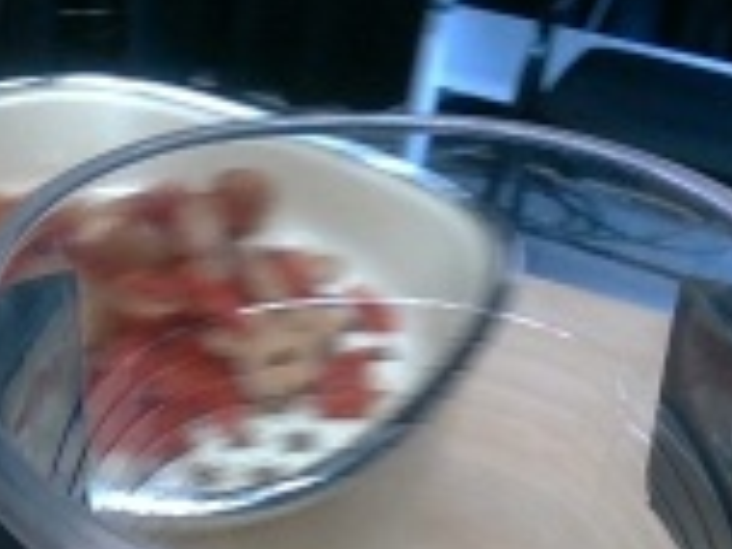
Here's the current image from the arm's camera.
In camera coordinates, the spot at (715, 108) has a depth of 148.4 cm.
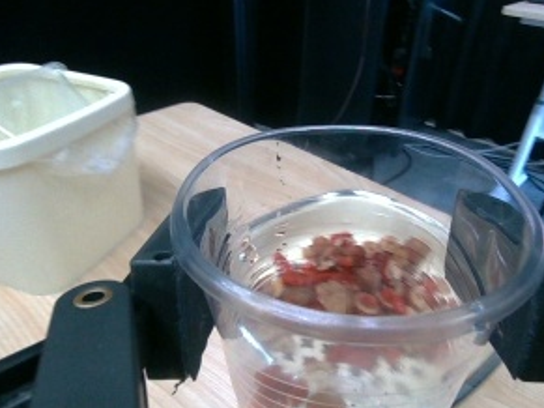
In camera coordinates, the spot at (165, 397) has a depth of 29.0 cm.
